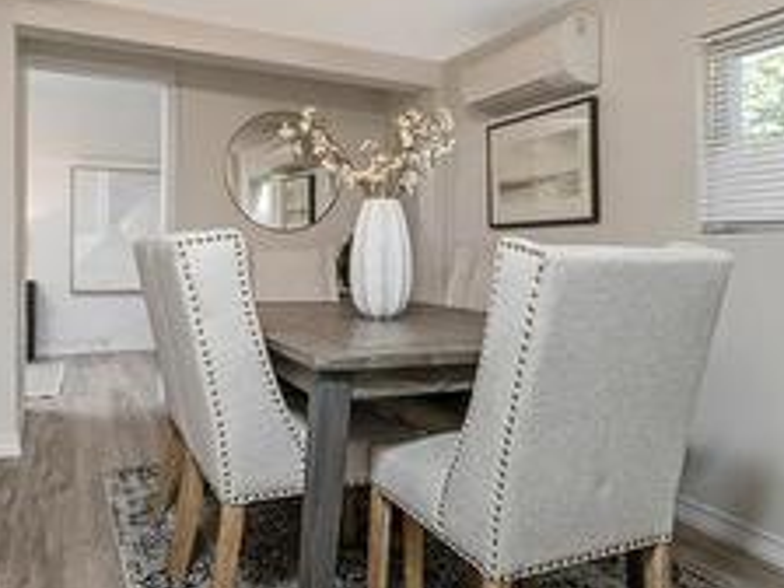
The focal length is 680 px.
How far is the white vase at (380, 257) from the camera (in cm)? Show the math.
Endpoints: (382, 196), (382, 319)
True size: about 39.5 cm
Size in pixels = 319 - 196 = 123 px
Distance from the camera = focal length * true size / size in pixels = 680 * 39.5 / 123 = 218.4 cm
